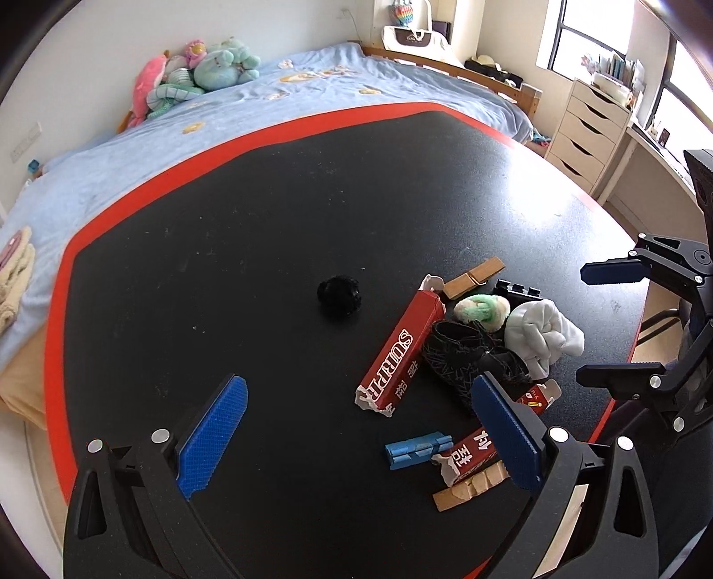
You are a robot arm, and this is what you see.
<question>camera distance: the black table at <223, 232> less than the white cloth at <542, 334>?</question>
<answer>No.</answer>
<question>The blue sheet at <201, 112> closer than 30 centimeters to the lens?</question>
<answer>No.</answer>
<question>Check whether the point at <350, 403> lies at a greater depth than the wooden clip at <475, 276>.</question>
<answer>No.</answer>
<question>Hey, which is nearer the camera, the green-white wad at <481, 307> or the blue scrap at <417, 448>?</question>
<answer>The blue scrap.</answer>
